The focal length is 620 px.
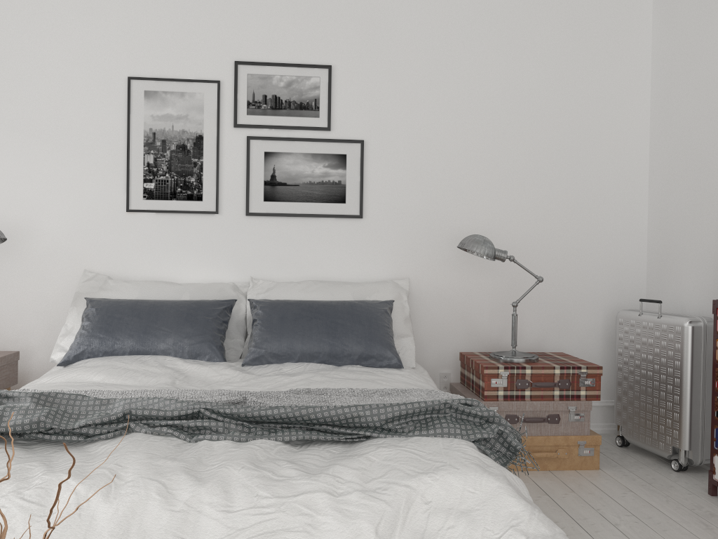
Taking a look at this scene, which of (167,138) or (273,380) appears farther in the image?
(167,138)

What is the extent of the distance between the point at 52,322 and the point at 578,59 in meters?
3.67

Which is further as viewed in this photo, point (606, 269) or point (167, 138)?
point (606, 269)

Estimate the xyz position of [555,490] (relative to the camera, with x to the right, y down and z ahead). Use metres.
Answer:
(0.95, 1.07, 3.00)

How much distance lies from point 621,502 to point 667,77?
8.46ft

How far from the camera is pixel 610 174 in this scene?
404cm

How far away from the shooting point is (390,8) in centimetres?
389

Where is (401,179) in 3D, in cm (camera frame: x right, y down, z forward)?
(27, -57, 391)

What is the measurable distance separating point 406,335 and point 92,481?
7.13 ft

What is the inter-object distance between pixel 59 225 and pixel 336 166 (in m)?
1.70

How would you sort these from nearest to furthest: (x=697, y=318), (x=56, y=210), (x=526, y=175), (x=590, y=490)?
(x=590, y=490) < (x=697, y=318) < (x=56, y=210) < (x=526, y=175)

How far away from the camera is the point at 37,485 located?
1598mm

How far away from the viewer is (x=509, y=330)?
13.1 feet

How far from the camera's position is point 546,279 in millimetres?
4009

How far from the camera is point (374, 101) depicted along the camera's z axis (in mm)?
3887

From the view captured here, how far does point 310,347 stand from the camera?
3.18 meters

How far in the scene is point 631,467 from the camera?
337 cm

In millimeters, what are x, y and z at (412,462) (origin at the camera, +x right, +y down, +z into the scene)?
(152, 546, 1763)

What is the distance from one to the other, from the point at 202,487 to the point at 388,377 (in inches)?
54.6

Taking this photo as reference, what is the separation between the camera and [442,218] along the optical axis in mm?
3938

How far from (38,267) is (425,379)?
7.84 ft

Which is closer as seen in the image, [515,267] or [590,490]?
[590,490]

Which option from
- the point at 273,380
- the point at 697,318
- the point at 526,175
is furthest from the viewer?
the point at 526,175
